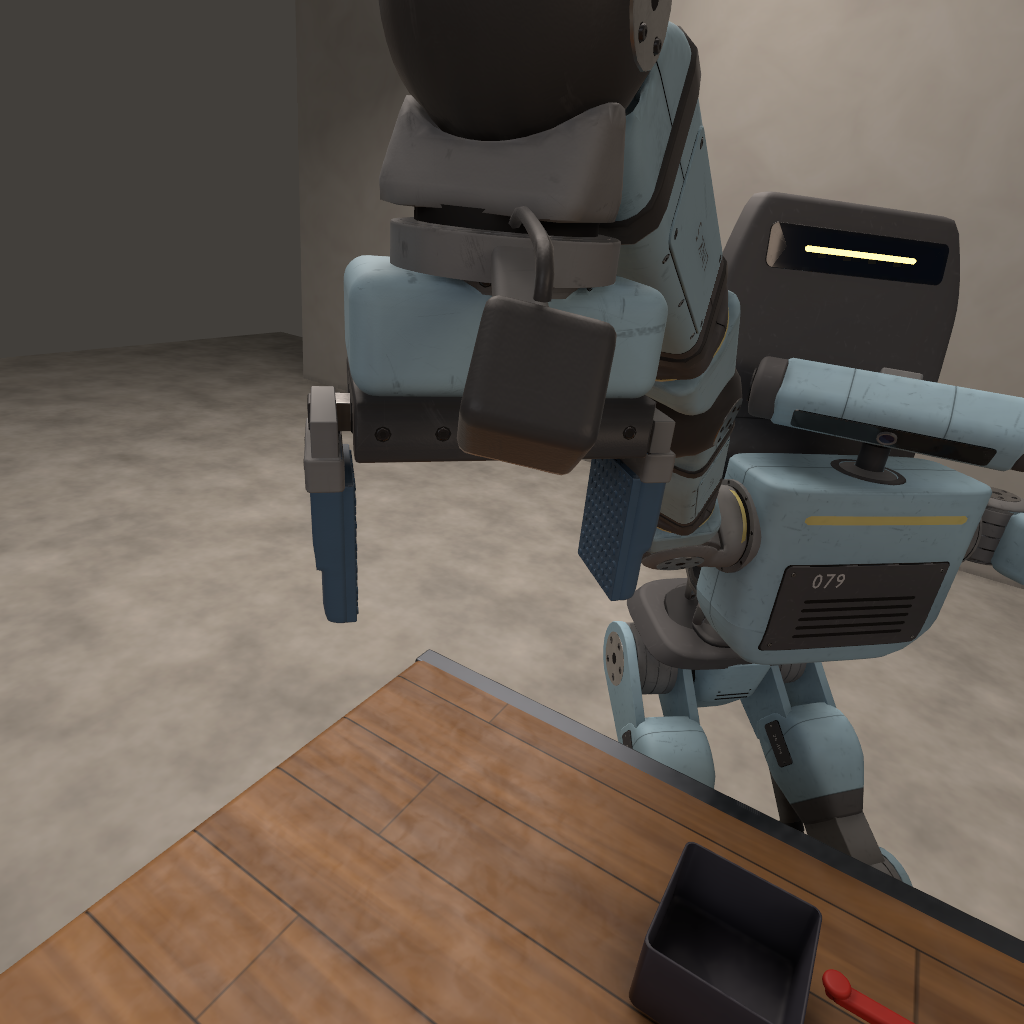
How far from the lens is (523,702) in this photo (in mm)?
1019

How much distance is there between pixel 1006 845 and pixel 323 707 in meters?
2.065

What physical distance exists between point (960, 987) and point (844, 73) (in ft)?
12.595

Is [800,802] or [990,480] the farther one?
[990,480]

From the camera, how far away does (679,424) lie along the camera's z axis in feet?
1.666

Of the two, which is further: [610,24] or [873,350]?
[873,350]

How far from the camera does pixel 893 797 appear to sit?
78.91 inches

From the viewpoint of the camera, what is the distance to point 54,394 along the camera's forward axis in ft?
15.290

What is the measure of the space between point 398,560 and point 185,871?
7.595 ft

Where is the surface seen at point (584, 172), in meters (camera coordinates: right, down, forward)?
(0.018, -0.086, 0.165)

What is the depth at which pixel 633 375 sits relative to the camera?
0.202m

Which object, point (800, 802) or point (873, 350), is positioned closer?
point (873, 350)

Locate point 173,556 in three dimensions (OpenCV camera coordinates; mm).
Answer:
(-1466, 193, 2831)

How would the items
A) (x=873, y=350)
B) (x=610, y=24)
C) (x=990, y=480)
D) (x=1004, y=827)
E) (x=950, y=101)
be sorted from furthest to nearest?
(x=990, y=480), (x=950, y=101), (x=1004, y=827), (x=873, y=350), (x=610, y=24)

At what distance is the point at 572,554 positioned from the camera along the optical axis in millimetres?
3259

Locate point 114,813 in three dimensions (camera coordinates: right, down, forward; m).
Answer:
(-1.012, 0.768, 1.664)

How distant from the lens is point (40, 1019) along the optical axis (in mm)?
573

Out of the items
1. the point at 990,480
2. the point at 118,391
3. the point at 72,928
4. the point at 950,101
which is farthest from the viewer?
the point at 118,391

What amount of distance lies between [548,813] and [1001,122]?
12.241 ft

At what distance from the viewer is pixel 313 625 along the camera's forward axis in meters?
2.486

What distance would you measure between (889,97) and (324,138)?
3.789 meters

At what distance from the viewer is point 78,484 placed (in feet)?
11.073

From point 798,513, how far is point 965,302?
316.3 cm
